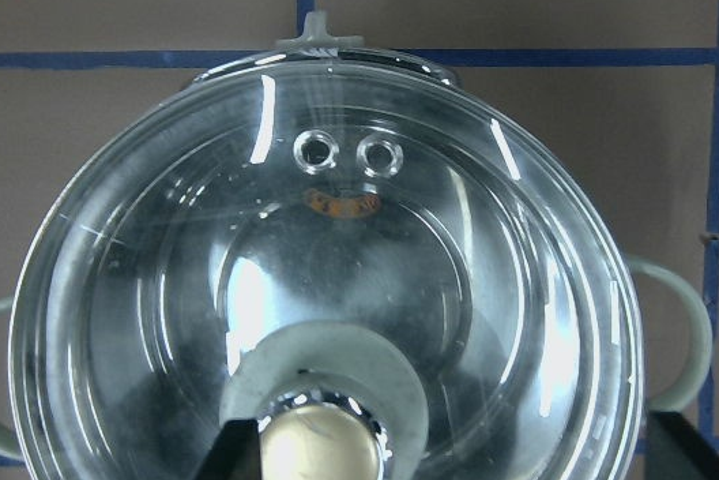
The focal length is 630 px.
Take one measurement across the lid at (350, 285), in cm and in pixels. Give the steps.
Real size ≈ 22.9 cm
Edge pixels: (19, 284), (631, 286)
Size in pixels = √((631 − 19)² + (286 − 284)²) = 612 px
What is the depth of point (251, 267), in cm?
32.8
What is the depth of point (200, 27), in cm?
35.3
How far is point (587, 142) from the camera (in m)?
0.366
